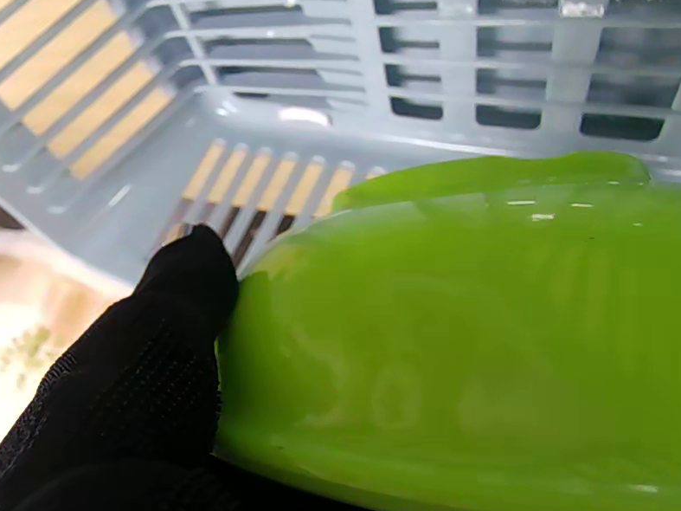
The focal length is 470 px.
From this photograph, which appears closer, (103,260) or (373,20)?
(373,20)

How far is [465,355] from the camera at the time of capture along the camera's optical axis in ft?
0.276

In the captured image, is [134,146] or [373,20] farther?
[134,146]

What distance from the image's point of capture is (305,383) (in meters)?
0.087

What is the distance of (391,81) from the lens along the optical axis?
27.0 cm

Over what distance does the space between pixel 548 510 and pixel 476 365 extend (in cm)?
2.2

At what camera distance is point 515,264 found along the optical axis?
9.0 centimetres

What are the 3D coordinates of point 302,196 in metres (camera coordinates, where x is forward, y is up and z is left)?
(0.303, 0.037, 0.025)

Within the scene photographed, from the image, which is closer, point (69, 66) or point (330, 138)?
point (69, 66)

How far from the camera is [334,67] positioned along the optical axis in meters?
0.273

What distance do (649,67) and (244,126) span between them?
0.724 feet

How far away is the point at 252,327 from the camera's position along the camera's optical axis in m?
0.096

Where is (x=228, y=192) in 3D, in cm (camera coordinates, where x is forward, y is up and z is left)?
(31.7, 4.3, 7.7)

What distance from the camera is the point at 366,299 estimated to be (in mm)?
90

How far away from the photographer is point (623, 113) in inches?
9.12

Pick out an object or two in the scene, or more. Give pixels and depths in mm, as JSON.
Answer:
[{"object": "green bowl", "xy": [506, 346], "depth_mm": 84}]

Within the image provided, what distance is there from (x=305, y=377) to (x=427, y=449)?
2.4cm
